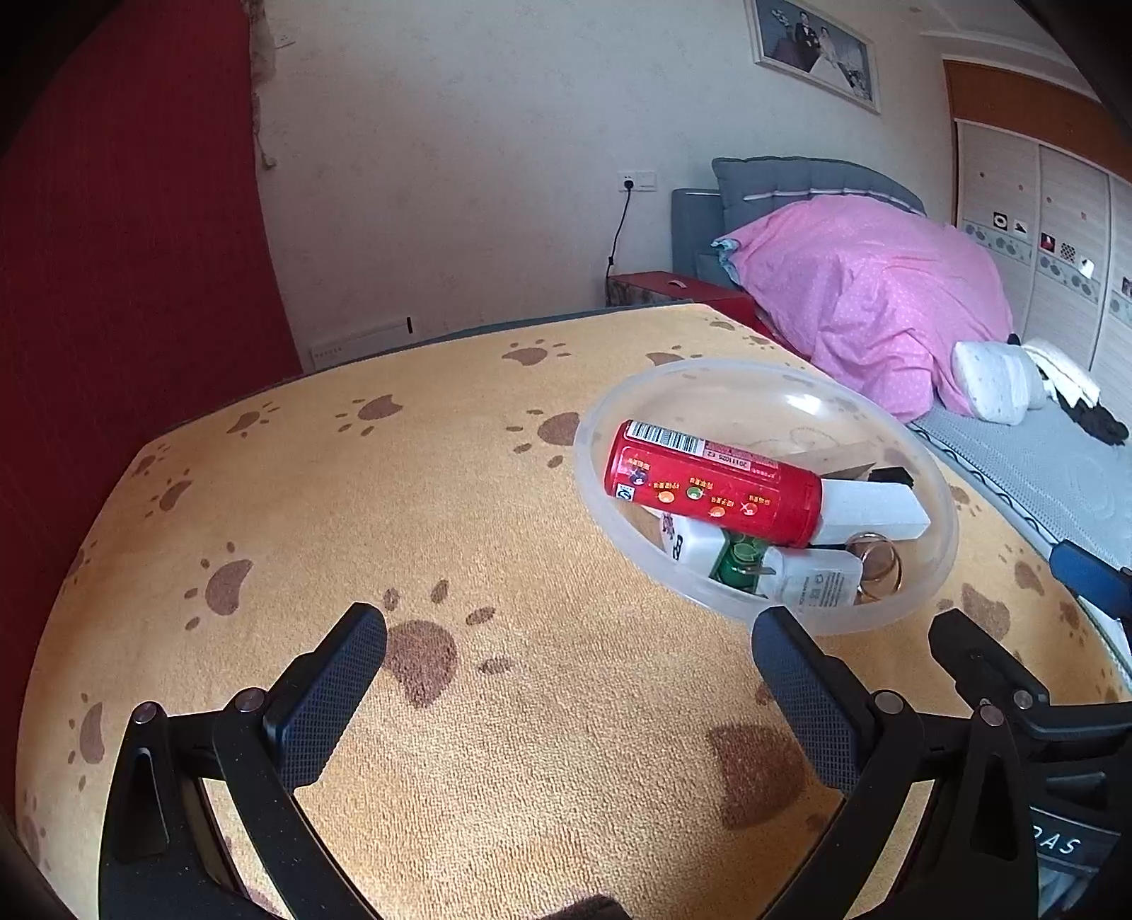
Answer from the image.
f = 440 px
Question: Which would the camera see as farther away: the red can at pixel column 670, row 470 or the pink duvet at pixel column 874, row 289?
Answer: pink duvet

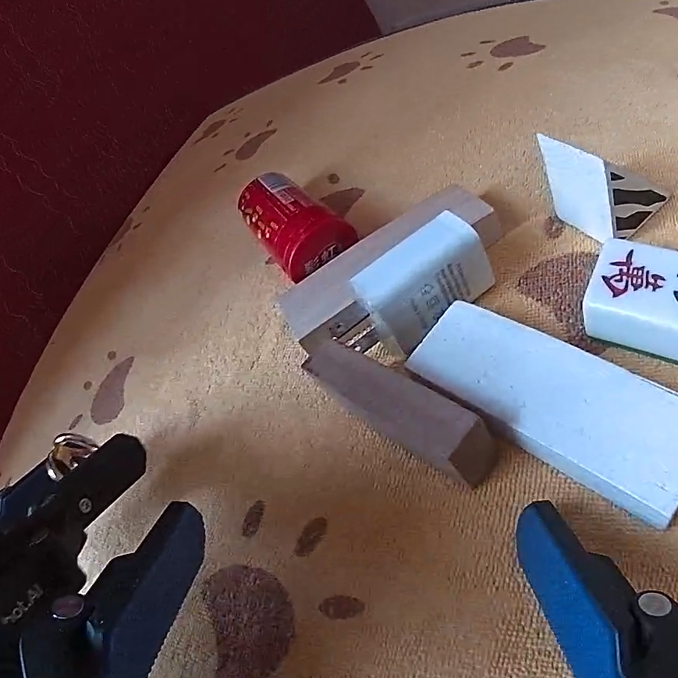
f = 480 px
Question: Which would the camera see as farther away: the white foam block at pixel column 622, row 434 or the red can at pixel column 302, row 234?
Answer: red can

